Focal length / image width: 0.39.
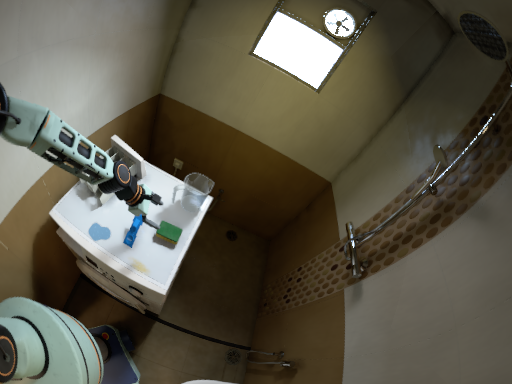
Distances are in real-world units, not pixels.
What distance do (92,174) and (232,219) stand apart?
63.99 inches

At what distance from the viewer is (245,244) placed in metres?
1.902

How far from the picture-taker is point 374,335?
0.528m

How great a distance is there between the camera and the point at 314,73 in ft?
3.356

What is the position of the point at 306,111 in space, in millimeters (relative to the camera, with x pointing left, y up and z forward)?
(-311, 496, 1135)

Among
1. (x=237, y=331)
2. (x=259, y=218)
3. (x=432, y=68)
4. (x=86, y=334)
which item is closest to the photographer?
(x=86, y=334)

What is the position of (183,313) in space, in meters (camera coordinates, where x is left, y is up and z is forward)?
(0.540, -0.904, 1.227)

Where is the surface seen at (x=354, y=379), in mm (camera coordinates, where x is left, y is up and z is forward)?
(-381, -725, 457)

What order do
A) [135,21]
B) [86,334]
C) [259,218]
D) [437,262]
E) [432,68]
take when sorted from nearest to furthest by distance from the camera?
[86,334], [437,262], [135,21], [432,68], [259,218]

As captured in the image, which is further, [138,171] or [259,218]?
[259,218]

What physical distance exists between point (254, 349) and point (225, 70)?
6.389 feet

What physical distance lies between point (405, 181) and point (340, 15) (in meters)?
1.042

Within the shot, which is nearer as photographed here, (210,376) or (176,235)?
(176,235)

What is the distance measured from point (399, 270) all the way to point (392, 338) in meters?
0.268

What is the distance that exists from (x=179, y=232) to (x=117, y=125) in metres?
0.740

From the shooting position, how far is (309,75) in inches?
40.64

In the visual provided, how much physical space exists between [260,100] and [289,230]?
1130 millimetres

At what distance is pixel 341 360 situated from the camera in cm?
57.5

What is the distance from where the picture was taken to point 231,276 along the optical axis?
1617 millimetres

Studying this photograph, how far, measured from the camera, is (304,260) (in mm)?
1292

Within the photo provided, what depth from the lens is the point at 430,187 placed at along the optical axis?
0.541m

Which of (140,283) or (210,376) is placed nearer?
(140,283)

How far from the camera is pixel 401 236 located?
0.665 metres
